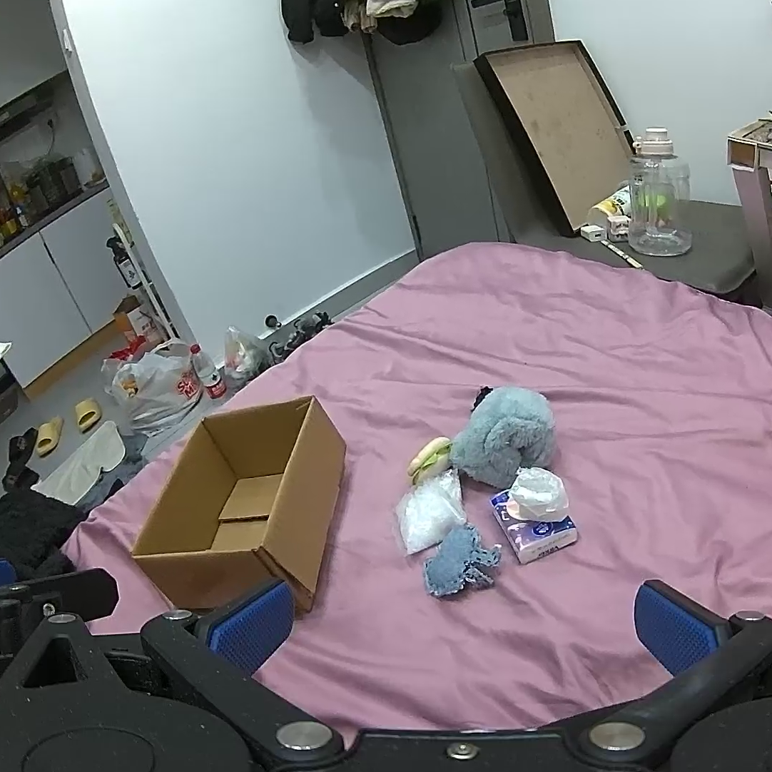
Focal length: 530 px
Query: Which of the blue-grey plush at (x=508, y=441) or the pink bedsheet at (x=661, y=384) is the shorter distance from the camera? Tell me briefly.
Result: The blue-grey plush, I think.
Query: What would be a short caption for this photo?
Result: Robot gripper facing a cluttered bed
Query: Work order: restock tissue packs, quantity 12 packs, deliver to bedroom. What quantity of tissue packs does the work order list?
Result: 12 packs
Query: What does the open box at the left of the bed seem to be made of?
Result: It seems to be made of brown cardboard.
Query: Measured side to side, is the white wad at (x=540, y=492) larger than 20 mm?
Result: yes
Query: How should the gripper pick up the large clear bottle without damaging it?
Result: Grip it firmly but gently around the body and keep it upright.
